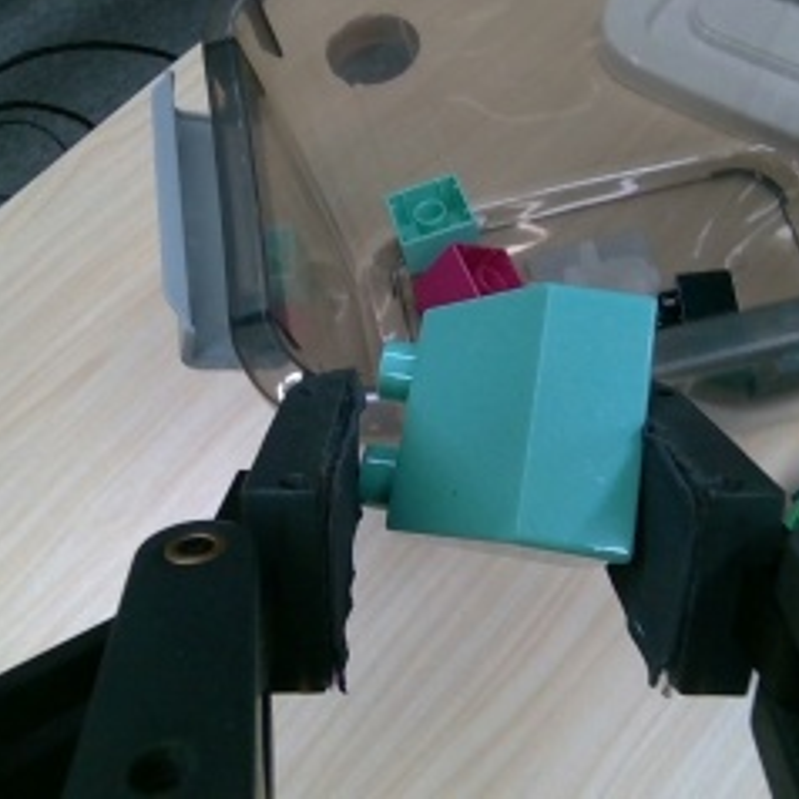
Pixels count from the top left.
How much is the width of the small teal block at (434, 219)?
Close to 3.2 cm.

How far is the magenta block at (471, 270) from me, looking through this camera?
Approximately 29.2 cm.

